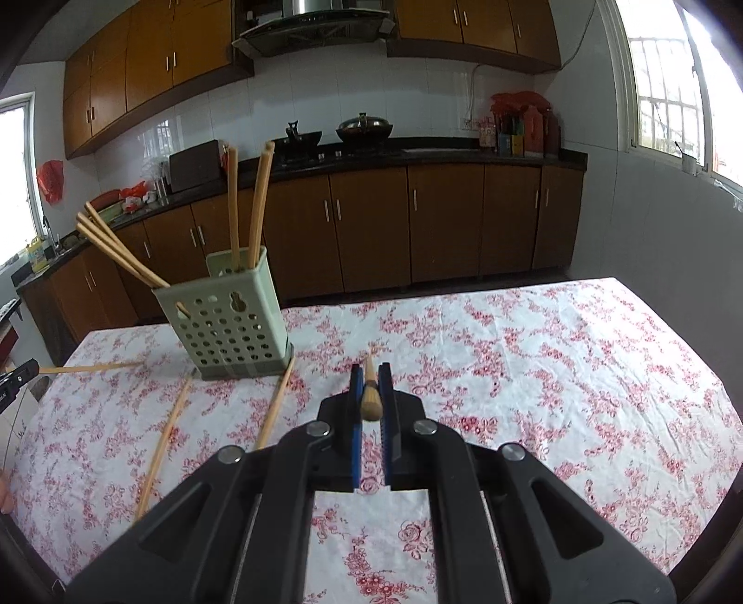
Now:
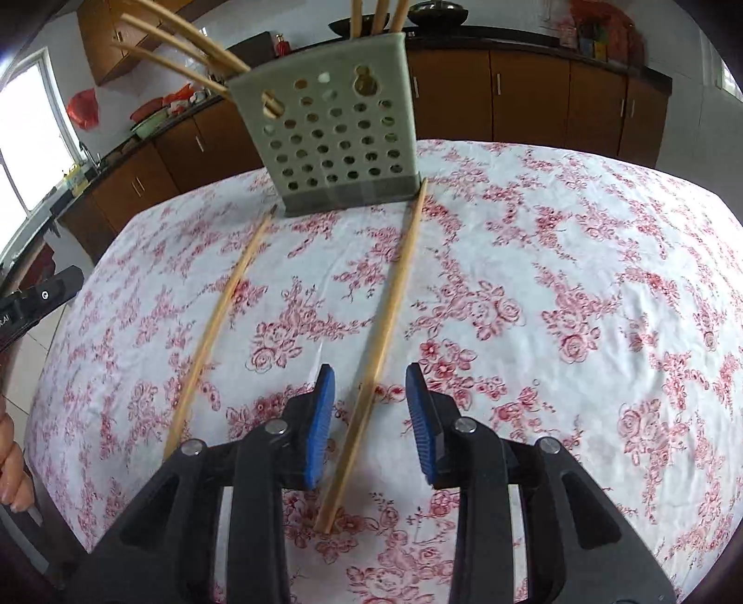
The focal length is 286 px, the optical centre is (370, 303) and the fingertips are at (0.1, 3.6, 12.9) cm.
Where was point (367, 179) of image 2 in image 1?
[250, 361]
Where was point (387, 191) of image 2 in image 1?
[265, 369]
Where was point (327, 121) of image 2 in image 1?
[218, 326]
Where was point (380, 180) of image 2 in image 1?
[258, 362]
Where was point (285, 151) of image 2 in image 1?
[195, 341]
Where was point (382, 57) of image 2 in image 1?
[245, 287]
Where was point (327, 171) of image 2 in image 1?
[223, 355]
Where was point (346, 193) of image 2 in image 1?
[238, 370]
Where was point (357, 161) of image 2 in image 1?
[241, 351]
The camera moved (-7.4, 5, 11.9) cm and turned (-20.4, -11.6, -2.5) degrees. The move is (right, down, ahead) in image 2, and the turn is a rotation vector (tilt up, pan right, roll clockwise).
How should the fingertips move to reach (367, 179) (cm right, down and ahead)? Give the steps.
In image 1: (250, 361)
Lens distortion: too large to triangulate
Depth by eye ≈ 22.6 cm
Right of the camera ≈ -0.3 cm
Down from the camera ≈ -10.5 cm
From the fingertips = (right, down, depth) − fingertips = (-0.3, -10.5, 22.6) − (0.1, 3.6, 12.9) = (-0.4, -14.1, 9.7) cm
Would the fingertips close on that exact spot? no
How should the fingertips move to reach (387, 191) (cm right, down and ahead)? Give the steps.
In image 1: (265, 369)
Lens distortion: too large to triangulate
Depth by eye ≈ 23.6 cm
Right of the camera ≈ 1.5 cm
Down from the camera ≈ -9.7 cm
From the fingertips = (right, down, depth) − fingertips = (1.5, -9.7, 23.6) − (0.1, 3.6, 12.9) = (1.4, -13.3, 10.7) cm
Would the fingertips close on that exact spot? no
